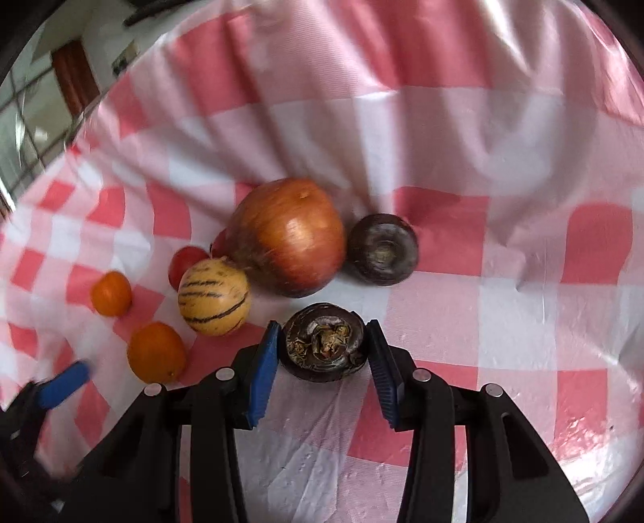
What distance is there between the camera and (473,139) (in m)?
0.088

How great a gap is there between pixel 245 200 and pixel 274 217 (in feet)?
0.084

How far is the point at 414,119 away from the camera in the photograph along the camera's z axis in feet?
0.306

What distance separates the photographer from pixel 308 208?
110mm

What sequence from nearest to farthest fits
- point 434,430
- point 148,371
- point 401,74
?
point 434,430
point 401,74
point 148,371

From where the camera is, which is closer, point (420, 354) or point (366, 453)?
point (366, 453)

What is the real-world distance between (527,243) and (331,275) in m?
0.120

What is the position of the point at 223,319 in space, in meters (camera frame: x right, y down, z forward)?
(-0.051, 0.026, 0.117)

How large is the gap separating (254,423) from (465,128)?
0.459ft

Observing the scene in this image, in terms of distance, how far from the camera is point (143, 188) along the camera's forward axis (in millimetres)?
189

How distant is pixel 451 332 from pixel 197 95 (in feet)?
0.637

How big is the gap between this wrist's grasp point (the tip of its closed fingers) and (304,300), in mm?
27

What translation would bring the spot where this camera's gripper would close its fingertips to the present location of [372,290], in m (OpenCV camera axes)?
(0.027, -0.023, 0.012)

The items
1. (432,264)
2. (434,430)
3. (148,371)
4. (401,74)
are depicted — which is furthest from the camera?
(432,264)

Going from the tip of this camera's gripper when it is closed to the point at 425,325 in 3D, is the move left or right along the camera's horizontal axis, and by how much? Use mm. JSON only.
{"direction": "right", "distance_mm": 53}

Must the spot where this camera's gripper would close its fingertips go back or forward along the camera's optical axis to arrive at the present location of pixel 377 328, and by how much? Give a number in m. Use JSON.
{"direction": "back", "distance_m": 0.029}

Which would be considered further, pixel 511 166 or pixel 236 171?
pixel 236 171

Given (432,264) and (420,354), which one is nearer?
(420,354)

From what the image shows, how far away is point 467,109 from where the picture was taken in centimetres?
7.8

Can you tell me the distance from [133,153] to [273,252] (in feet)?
0.599

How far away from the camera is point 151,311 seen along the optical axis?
0.168 meters

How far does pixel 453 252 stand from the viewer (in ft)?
0.447

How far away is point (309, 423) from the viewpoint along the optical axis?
10.1 cm

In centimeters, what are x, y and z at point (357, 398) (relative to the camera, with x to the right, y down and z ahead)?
(1.6, 6.3, 10.5)

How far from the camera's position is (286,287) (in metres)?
0.124

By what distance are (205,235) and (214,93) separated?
0.405 feet

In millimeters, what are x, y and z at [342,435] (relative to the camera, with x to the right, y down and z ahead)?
(9, 77, 95)
